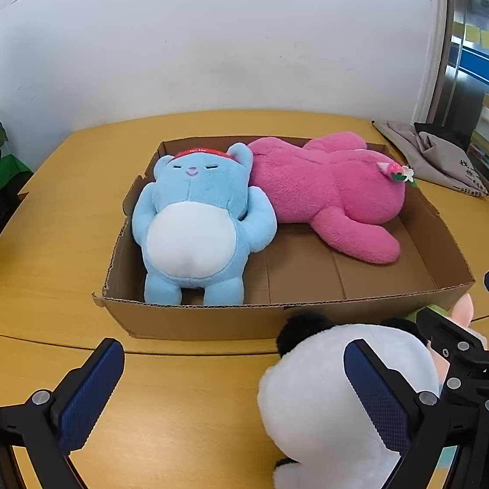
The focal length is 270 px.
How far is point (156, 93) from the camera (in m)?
0.73
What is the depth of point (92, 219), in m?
0.44
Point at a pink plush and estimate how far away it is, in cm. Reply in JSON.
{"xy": [330, 183], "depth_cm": 34.5}
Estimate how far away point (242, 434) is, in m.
0.23
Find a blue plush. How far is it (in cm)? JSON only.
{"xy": [198, 223], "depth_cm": 26.9}
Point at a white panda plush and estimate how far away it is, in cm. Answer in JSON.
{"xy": [338, 464], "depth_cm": 13.7}
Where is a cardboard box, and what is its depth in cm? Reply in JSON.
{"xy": [297, 275], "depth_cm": 34.5}
